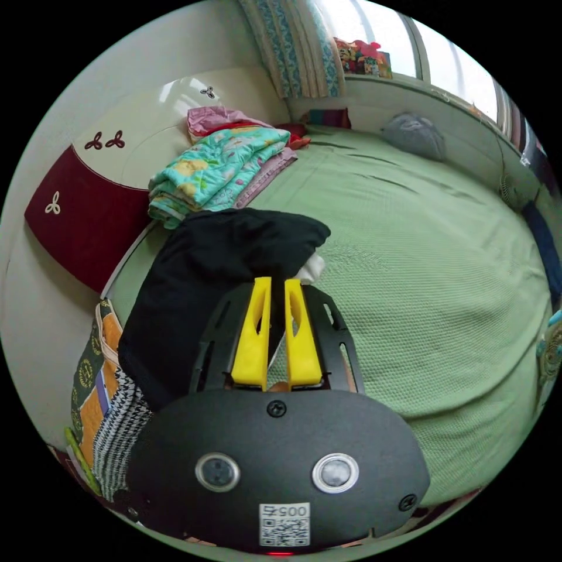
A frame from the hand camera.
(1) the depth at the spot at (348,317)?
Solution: Maybe 10.2 in.
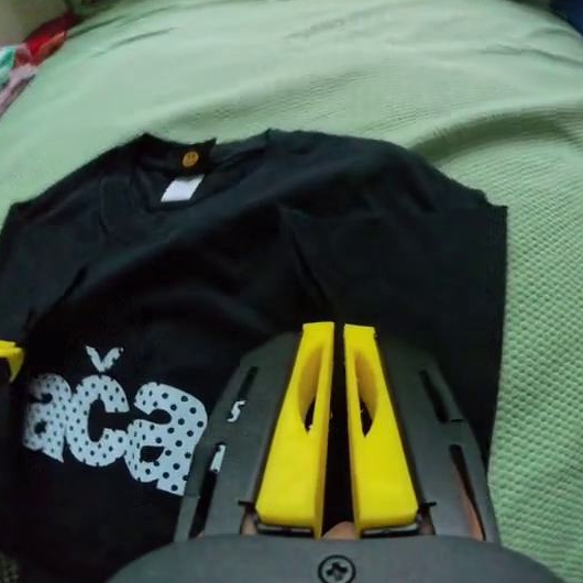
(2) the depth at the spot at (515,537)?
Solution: Maybe 4.9 in.
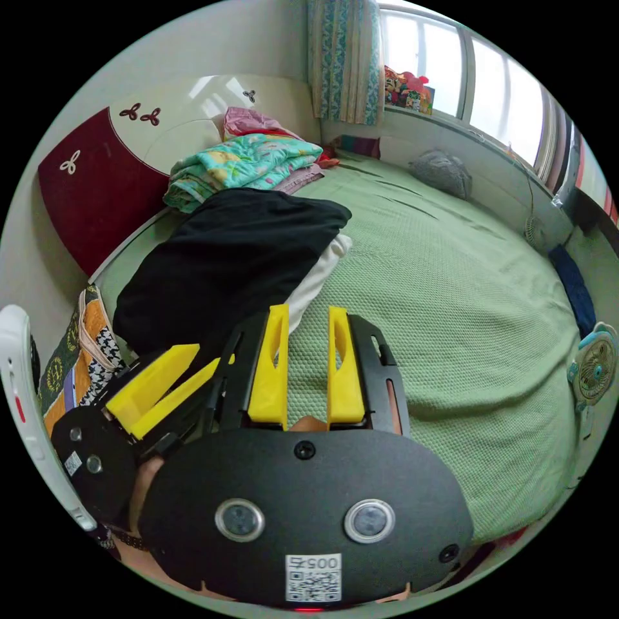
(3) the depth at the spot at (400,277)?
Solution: Maybe 12.7 in.
